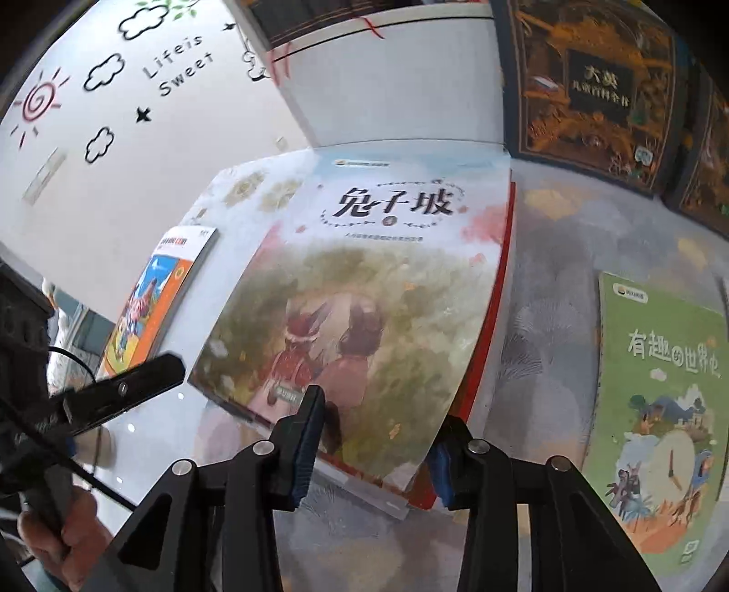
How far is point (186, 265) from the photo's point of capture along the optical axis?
0.33 metres

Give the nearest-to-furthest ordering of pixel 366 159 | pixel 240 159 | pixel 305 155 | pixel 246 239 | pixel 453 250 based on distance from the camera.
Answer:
1. pixel 453 250
2. pixel 366 159
3. pixel 246 239
4. pixel 305 155
5. pixel 240 159

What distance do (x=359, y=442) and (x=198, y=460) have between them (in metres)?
0.19

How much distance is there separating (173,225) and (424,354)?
4.831ft

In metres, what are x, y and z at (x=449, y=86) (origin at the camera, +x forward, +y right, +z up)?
(0.217, 0.088, 0.259)

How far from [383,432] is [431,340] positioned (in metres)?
0.04

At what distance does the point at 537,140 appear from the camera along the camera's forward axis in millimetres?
207

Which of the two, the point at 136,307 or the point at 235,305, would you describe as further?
the point at 136,307

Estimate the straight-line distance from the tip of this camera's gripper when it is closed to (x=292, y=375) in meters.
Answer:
0.04

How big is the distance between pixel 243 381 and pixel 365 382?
7.1cm

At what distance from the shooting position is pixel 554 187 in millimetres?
212

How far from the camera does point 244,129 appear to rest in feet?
4.04

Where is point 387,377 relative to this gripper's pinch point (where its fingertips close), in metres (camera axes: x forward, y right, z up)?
(-0.017, 0.007, 0.014)

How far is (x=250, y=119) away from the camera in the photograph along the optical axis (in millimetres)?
1232

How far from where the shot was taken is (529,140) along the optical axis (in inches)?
8.36

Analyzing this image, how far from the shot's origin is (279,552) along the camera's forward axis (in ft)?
0.47

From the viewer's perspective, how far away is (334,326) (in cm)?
13.3

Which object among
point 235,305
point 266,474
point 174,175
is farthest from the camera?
point 174,175

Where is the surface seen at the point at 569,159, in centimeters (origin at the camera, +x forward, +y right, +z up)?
(20.2, 21.3, 17.3)

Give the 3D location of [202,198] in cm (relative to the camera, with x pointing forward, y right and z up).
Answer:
(44.9, -33.2, 24.8)

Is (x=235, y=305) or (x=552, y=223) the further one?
(x=552, y=223)

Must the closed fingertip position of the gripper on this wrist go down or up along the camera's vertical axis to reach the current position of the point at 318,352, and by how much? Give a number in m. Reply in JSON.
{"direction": "up", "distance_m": 0.022}

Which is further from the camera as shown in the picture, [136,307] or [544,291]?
[136,307]

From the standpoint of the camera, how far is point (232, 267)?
30.0cm

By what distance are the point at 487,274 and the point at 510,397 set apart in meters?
0.08

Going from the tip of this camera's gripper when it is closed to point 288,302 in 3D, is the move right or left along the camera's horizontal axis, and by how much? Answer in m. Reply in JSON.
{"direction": "left", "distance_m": 0.044}

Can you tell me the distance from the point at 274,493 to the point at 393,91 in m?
0.37
